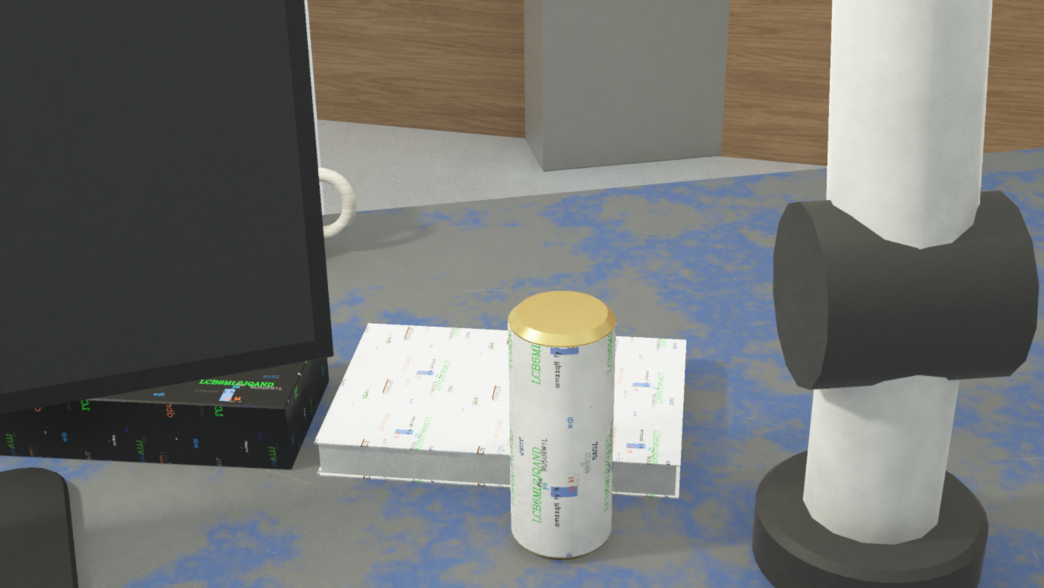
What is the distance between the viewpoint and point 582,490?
0.715m

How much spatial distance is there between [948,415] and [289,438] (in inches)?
14.14

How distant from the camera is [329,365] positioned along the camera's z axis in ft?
3.008

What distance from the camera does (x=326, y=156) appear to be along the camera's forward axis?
11.352ft

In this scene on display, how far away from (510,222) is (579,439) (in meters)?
0.428

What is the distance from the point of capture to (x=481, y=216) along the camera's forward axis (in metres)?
1.118

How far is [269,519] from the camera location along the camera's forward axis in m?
0.771

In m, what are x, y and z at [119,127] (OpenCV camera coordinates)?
(-0.182, -0.075, 0.644)

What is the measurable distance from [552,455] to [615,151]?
2.708m

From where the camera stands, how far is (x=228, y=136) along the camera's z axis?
0.663m

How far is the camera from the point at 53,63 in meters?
0.622

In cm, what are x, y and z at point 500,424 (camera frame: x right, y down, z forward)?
(-1.2, 7.5, 81.1)

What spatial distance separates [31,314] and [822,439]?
0.381 m

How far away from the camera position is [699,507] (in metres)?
0.777

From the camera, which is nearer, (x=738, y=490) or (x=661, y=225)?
(x=738, y=490)

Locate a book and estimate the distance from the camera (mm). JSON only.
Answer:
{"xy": [461, 410], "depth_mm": 825}

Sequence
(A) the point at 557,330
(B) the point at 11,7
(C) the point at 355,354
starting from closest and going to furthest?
(B) the point at 11,7 → (A) the point at 557,330 → (C) the point at 355,354
